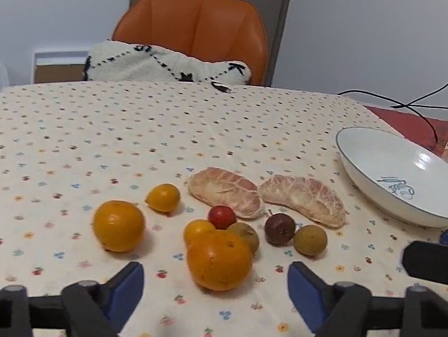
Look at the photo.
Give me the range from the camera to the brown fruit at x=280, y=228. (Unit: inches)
10.2 in

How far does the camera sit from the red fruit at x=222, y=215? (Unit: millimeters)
256 mm

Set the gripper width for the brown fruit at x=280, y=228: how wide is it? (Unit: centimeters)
2.5 cm

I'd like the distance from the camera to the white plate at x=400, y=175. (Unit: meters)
0.405 m

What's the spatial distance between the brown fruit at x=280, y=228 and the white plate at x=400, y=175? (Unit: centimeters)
25.0 cm

